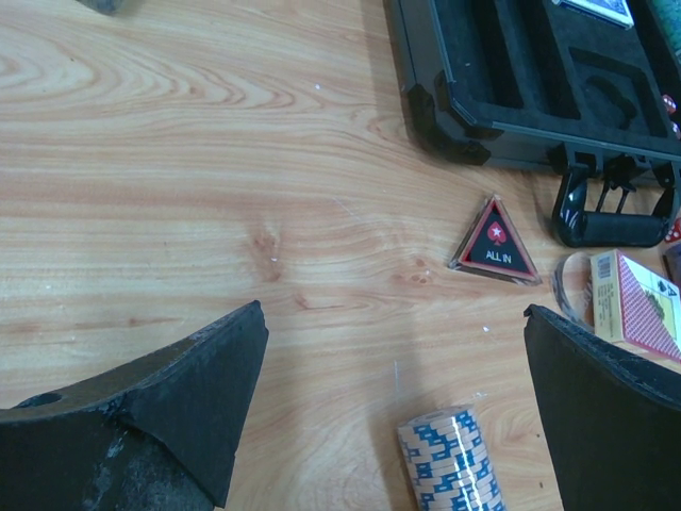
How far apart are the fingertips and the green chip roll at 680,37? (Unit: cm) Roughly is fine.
The fingertips are 44cm from the green chip roll at 680,37.

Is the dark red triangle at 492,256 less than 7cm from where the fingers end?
no

